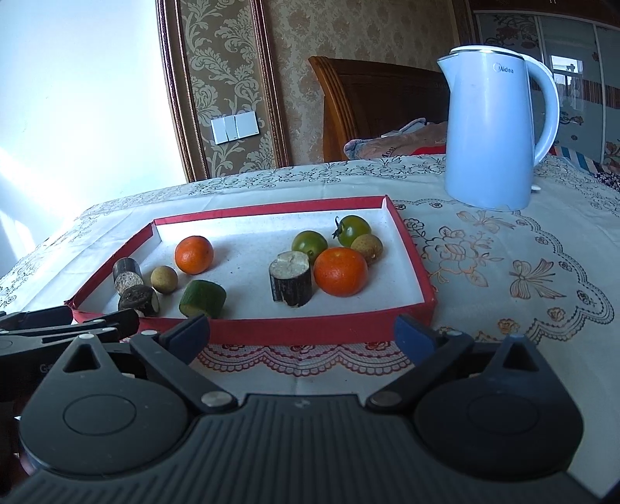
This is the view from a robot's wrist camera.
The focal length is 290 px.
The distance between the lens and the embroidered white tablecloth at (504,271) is 222 millimeters.
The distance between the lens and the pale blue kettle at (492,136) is 304 millimeters.
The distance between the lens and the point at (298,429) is 47 millimeters.
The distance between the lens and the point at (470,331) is 176 millimeters.
